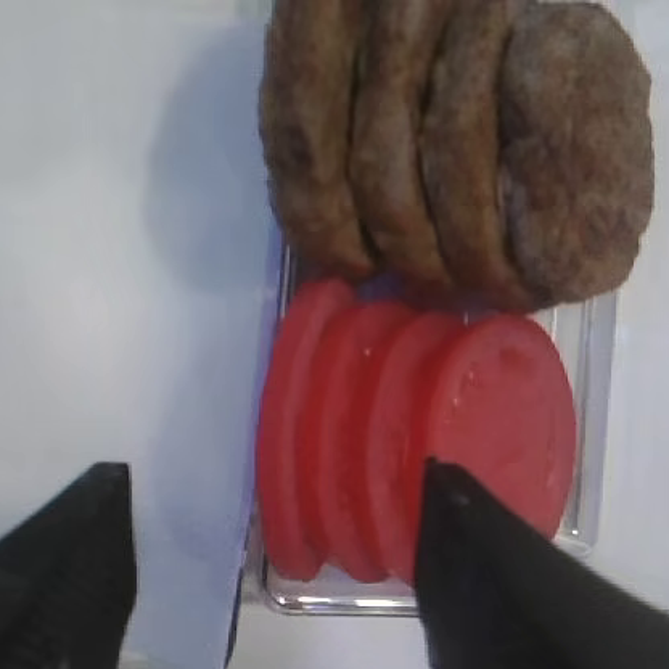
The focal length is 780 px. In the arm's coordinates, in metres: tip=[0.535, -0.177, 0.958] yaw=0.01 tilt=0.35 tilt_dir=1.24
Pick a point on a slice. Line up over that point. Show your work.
Slice: pixel (320, 301)
Going straight down, the gripper lands at: (225, 445)
Error right in the image: about 0.021 m
Error up in the image: about 0.045 m
Image right, in the arm's axes = (cos(yaw), sin(yaw)) = (cos(0.01), sin(0.01)) = (1.000, 0.010)
Image up, in the arm's axes = (-sin(yaw), cos(yaw)) = (-0.010, 1.000)
Move = error right * image right + error up * image up = 0.021 * (1.000, 0.010) + 0.045 * (-0.010, 1.000) = (0.021, 0.045) m
New position = tip + move = (0.535, -0.177) + (0.021, 0.045) = (0.556, -0.132) m
Distance to move = sqrt(0.021^2 + 0.045^2) = 0.050 m
Lined up before moving (within 0.02 m)? 0.050 >= 0.02, so no
